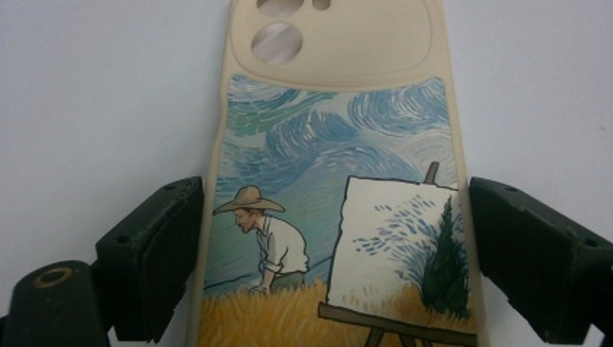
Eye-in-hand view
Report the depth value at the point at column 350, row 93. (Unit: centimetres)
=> Estimated at 9.7 centimetres.
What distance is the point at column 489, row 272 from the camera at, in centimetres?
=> Close to 8.0 centimetres.
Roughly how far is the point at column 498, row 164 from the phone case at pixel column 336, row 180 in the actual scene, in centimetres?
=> About 6.6 centimetres apart.
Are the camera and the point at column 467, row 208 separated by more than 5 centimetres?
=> Yes
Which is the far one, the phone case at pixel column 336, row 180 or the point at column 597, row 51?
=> The point at column 597, row 51 is the farther one.
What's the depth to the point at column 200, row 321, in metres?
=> 0.077 metres.
